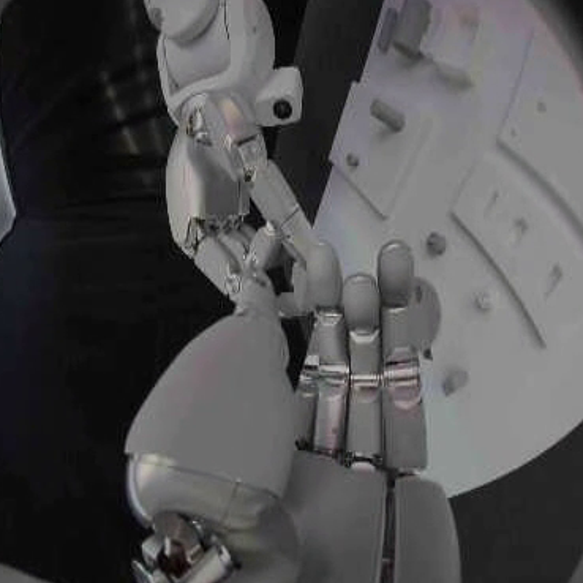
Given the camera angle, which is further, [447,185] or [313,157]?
[313,157]

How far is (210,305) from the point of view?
87.3 cm

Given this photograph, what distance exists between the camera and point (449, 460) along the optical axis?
14.5 centimetres

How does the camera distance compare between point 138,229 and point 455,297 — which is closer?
point 455,297

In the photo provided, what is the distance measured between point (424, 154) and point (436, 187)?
0.03 meters

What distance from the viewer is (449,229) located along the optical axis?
16.5cm

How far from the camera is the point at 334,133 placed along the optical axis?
34.0cm

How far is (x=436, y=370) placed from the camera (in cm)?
17.5

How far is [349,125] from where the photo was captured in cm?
27.3

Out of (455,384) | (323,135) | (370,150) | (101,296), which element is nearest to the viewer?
(455,384)

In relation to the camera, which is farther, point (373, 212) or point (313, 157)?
point (313, 157)

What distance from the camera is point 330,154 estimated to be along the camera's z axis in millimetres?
322

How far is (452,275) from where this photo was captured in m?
0.17

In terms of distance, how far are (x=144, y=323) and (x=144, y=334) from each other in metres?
0.05

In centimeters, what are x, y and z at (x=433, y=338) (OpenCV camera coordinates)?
(13.9, 3.3, 18.2)

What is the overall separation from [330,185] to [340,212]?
0.05 meters

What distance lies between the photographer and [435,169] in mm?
173

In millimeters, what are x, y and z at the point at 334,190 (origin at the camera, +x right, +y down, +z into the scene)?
(71, -134, 342)

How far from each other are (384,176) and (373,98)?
8.9 cm

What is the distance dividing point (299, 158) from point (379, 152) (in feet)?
0.97

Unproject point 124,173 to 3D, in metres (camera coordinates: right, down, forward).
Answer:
(-1.269, -0.790, 1.277)

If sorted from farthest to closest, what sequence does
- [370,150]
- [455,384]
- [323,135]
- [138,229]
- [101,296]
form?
1. [138,229]
2. [101,296]
3. [323,135]
4. [370,150]
5. [455,384]

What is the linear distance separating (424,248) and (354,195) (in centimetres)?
13.1
